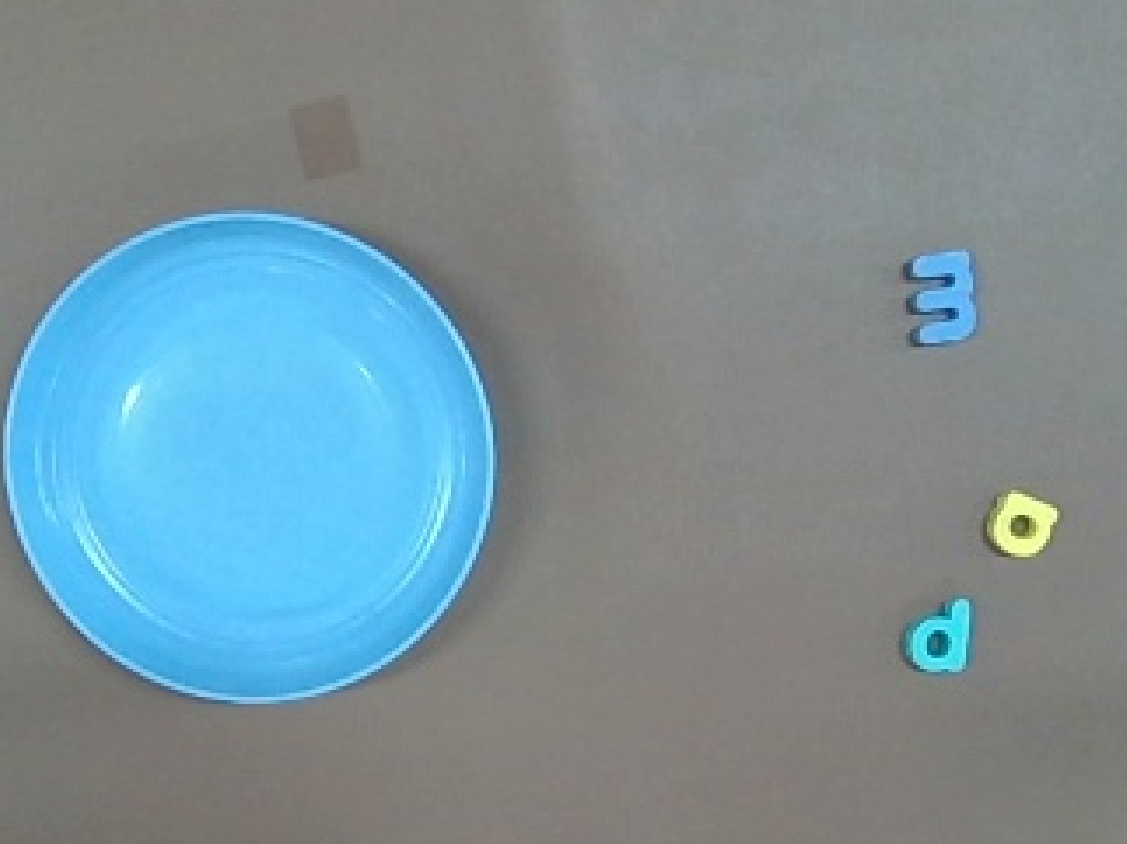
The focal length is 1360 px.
The blue plate is approximately 19.8 centimetres in width.
The distance from the camera to the blue plate is 56.6 centimetres.
